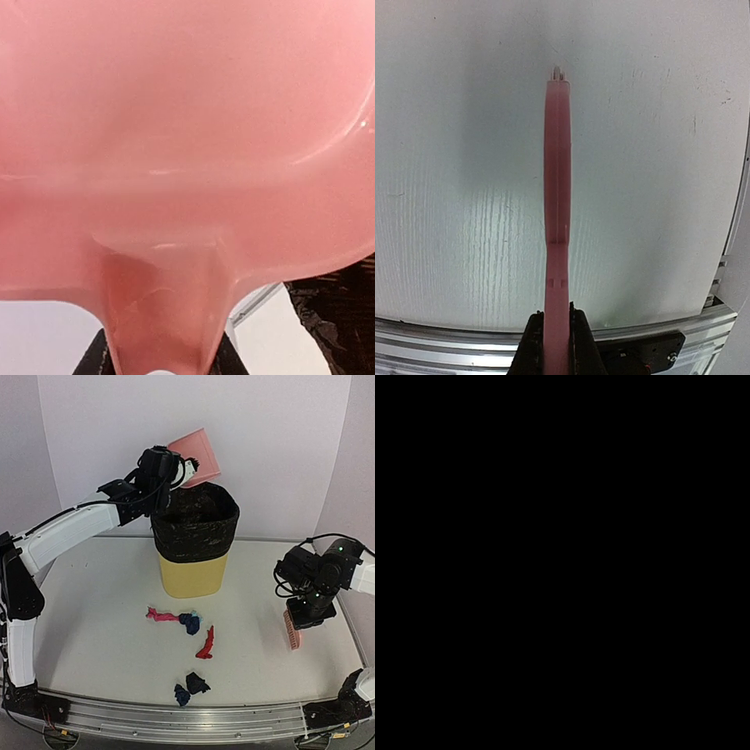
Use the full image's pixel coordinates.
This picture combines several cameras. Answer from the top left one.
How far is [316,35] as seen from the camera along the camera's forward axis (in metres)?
0.073

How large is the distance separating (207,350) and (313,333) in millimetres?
110

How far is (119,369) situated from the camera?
0.070 m

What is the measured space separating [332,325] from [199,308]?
121 millimetres

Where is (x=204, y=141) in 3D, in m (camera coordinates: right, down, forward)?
(0.004, -0.011, 0.082)

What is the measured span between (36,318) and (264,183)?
59.8 centimetres

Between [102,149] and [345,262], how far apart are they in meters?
0.060

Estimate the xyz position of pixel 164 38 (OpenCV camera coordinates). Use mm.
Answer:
(-5, -32, 69)

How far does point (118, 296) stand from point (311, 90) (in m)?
0.065

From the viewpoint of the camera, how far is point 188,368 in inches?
2.90

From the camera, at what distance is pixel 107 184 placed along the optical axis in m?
0.082

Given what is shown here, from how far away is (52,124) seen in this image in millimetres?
74

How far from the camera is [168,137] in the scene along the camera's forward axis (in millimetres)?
80

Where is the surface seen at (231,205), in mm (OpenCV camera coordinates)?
(10, 4, 80)

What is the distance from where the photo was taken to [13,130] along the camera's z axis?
73mm

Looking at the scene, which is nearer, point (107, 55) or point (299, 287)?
point (107, 55)

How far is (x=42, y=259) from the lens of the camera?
6.7cm

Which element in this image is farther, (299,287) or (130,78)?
(299,287)

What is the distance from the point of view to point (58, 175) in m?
0.080

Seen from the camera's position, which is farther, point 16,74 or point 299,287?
point 299,287
